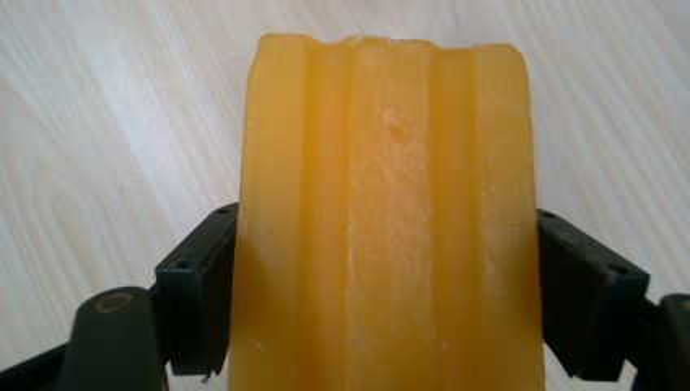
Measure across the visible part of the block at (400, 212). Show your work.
True size ~ 6.4 cm
Endpoints: (240, 212), (534, 212)
Size in pixels = 534 - 240 = 294 px
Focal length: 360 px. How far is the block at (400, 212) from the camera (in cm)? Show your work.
Depth = focal length * true size / size in pixels = 360 * 6.4 / 294 = 7.8 cm
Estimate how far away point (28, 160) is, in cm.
14.7
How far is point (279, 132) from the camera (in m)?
0.078
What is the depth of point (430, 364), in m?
0.072
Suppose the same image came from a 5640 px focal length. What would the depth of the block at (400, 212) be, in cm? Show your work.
Depth = focal length * true size / size in pixels = 5640 * 6.4 / 294 = 122.8 cm
